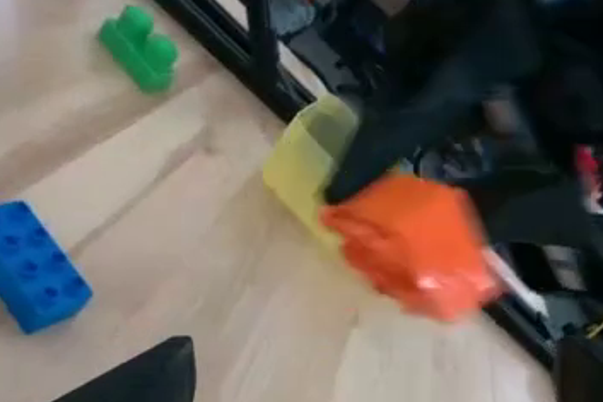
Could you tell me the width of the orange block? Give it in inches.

1.4

